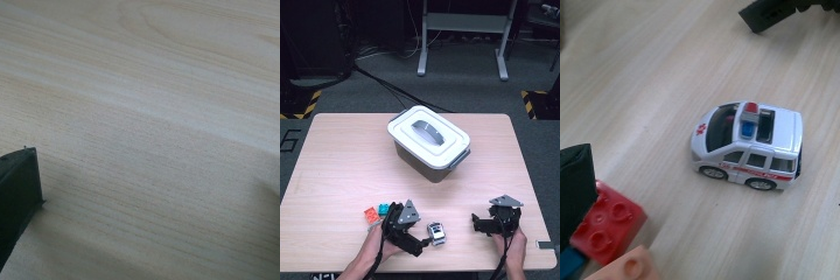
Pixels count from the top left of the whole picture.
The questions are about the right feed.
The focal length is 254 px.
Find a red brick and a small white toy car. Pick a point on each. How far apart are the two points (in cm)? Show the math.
Red brick: at (611, 223), depth ≈ 12.6 cm
Small white toy car: at (748, 145), depth ≈ 12.7 cm
Difference in the image plane ≈ 7.9 cm
Depth difference = 12.7 - 12.6 = 0.1 cm
Straight-line distance = sqrt(difference in the image plane^2 + depth difference^2) = sqrt(7.9^2 + 0.1^2) = 7.9 cm
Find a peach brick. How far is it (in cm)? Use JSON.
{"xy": [629, 268], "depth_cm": 11.5}
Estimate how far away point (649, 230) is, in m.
0.14
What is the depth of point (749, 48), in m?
0.21
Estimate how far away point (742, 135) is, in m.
0.13
